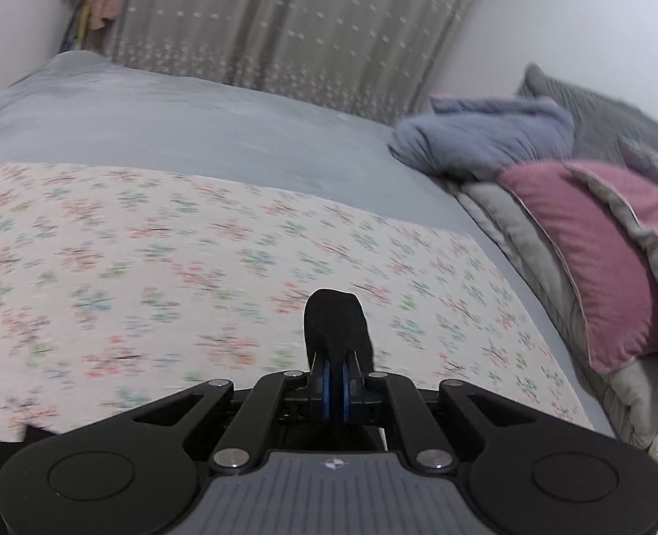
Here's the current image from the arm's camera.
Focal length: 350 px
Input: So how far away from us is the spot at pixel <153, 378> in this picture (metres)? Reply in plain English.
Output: Measured from the camera, the spot at pixel <153, 378> is 0.254 metres away.
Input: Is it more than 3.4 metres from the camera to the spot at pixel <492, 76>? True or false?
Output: False
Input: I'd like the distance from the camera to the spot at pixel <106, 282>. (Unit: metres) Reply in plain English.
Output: The spot at pixel <106, 282> appears at a camera distance of 0.303 metres.
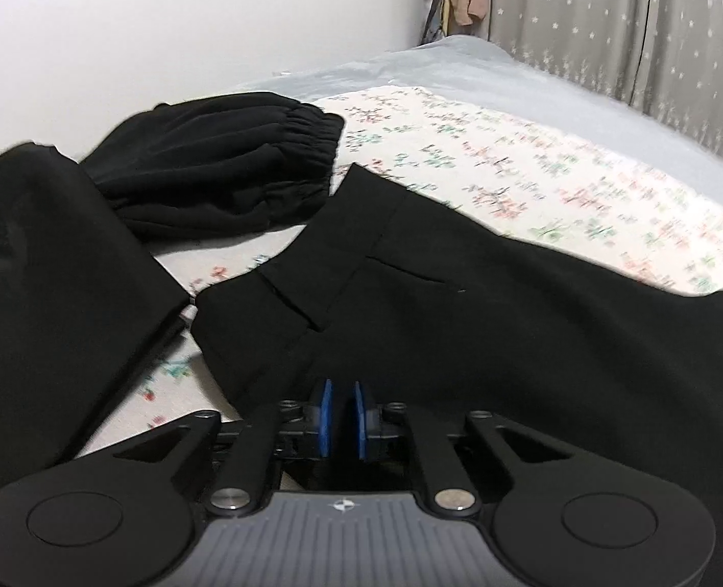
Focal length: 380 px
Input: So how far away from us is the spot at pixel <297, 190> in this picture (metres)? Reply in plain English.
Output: Measured from the camera, the spot at pixel <297, 190> is 0.284 metres away.
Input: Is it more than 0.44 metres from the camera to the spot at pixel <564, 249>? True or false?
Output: False
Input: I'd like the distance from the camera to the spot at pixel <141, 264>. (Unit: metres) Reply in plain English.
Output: The spot at pixel <141, 264> appears at a camera distance of 0.190 metres.
